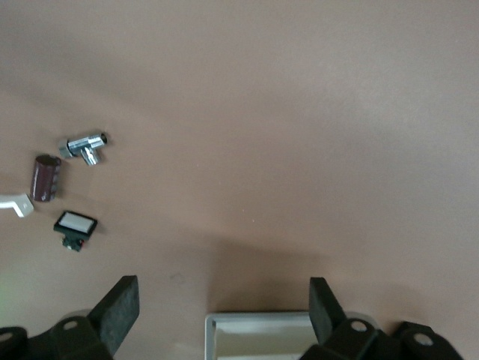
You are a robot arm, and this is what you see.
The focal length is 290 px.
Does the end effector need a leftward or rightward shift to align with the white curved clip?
left
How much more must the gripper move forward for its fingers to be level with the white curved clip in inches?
9.7
